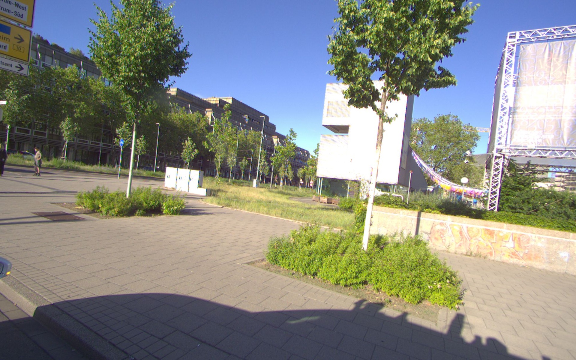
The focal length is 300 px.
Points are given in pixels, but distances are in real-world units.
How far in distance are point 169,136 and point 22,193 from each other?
63750 mm

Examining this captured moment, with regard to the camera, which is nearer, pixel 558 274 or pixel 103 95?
pixel 558 274

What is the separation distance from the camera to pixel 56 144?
57.7 metres

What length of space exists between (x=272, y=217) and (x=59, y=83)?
188ft

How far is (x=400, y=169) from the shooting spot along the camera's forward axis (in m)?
31.7

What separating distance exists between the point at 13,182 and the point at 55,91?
4876 cm

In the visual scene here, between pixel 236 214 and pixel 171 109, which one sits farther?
pixel 236 214

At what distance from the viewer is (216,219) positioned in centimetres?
879

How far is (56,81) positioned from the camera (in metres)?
51.4

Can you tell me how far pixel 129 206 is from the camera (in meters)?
7.74

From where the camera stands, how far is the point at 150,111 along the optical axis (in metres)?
8.86

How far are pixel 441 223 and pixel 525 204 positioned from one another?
779cm

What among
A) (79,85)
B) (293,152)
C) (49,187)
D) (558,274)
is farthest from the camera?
(79,85)

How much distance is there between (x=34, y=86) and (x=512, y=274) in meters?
61.8

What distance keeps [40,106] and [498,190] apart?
195 feet

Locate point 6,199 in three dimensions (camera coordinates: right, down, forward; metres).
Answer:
(-7.90, 0.32, 8.28)

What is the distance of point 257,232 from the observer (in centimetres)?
752

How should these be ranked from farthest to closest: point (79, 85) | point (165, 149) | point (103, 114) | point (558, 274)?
point (165, 149), point (103, 114), point (79, 85), point (558, 274)

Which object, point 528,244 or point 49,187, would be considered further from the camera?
point 49,187

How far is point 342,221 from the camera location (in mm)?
9944

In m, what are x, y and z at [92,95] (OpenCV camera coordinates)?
(-35.16, -15.92, 52.89)

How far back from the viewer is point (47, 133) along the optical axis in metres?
56.0

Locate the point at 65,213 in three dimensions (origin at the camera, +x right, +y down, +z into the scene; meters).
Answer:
(-5.52, 0.60, 7.32)
